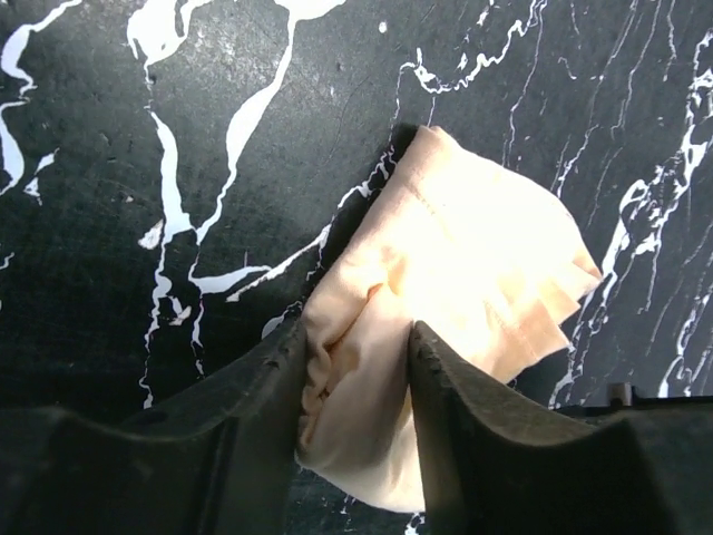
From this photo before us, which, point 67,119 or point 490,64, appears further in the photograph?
point 490,64

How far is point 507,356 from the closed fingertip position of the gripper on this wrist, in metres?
0.065

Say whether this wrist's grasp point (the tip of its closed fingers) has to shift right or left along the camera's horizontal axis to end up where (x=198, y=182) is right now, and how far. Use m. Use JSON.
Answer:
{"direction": "left", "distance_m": 0.038}

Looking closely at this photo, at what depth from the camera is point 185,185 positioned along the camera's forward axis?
11.9 centimetres

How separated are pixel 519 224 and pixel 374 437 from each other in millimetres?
86

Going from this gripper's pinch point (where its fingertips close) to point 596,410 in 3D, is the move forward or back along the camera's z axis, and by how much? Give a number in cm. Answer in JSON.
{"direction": "forward", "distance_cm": 6.8}

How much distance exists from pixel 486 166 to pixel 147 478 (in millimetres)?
133

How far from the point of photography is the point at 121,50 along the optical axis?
0.339 feet

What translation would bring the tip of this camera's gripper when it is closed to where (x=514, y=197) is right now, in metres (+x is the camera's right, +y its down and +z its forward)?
(0.054, -0.042, 0.012)

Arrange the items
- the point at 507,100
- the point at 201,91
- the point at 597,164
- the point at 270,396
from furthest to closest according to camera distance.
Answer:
the point at 597,164 → the point at 507,100 → the point at 201,91 → the point at 270,396

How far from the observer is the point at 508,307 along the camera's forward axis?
173mm

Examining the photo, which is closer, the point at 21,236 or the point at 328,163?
the point at 21,236

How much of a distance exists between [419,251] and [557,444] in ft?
0.347

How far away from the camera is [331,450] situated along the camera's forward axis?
0.434 ft

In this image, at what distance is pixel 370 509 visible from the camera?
20.1cm

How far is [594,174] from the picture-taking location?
0.207m

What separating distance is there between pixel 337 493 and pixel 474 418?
0.438ft

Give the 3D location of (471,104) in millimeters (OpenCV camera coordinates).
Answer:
(38, -54, 159)

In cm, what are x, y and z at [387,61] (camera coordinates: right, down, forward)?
(0.9, -5.9, 13.7)

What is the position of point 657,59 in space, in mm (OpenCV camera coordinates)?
(130, -90, 205)

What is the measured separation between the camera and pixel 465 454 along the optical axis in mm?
66

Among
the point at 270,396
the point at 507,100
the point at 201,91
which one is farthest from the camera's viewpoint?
the point at 507,100

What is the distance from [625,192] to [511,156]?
8.6 centimetres

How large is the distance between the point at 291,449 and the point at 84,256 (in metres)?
0.069

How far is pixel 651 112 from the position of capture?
0.705 feet

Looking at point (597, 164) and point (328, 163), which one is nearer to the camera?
point (328, 163)

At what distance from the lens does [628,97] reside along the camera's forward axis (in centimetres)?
20.3
